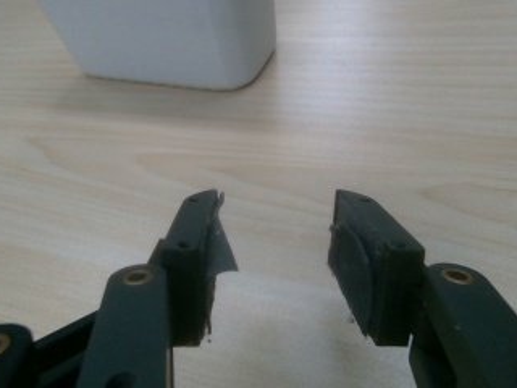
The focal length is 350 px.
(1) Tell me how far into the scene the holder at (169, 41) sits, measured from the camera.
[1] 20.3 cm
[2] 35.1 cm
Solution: 1
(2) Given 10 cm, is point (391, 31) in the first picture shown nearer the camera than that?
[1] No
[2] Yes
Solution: 1
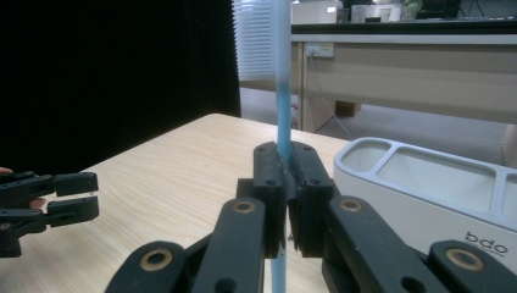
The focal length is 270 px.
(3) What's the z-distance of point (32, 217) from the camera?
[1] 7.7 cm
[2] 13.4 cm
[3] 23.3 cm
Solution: 3
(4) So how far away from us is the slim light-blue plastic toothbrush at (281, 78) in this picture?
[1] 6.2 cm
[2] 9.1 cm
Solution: 2
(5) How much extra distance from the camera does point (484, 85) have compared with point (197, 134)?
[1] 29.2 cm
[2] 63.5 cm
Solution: 2
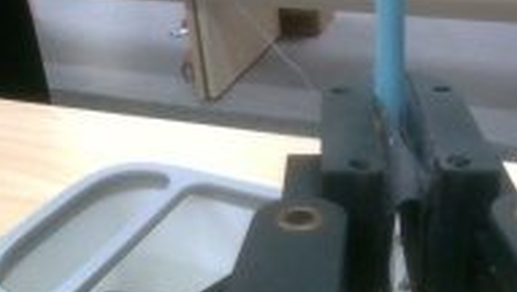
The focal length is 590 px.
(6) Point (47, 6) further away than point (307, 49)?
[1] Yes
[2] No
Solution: 1
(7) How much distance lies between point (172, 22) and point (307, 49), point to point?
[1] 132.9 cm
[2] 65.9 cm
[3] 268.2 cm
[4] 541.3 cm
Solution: 2
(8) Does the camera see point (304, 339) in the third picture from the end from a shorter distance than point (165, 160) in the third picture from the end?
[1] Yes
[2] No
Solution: 1
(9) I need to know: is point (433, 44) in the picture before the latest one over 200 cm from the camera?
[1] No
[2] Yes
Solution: 1
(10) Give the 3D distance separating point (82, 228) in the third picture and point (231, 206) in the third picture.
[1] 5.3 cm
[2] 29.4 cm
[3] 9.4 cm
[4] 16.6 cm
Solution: 1
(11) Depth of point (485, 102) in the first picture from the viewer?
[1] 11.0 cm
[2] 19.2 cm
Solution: 2
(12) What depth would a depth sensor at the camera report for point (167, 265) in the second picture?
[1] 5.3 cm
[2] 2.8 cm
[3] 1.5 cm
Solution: 1
